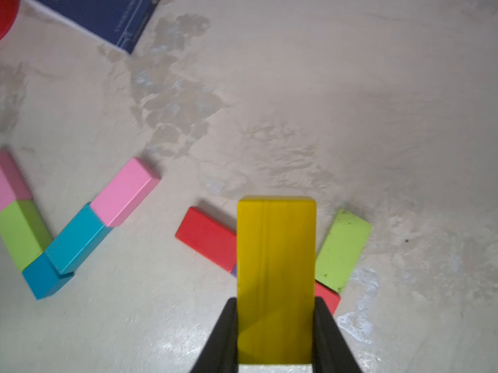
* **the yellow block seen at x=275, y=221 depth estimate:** 9 centimetres
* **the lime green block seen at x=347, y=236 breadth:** 3 centimetres
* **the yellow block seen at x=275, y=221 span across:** 3 centimetres
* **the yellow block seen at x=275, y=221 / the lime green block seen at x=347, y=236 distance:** 13 centimetres
